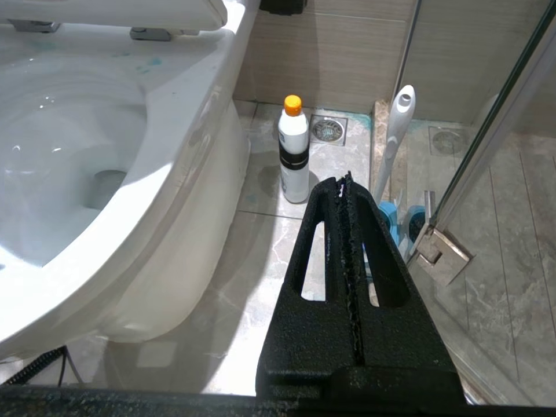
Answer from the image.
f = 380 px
In this image, is the cleaner narrower than 10 cm? (yes/no)
=> yes
Depth-wise, which is further back, the cleaner or the toilet bowl?
=> the cleaner
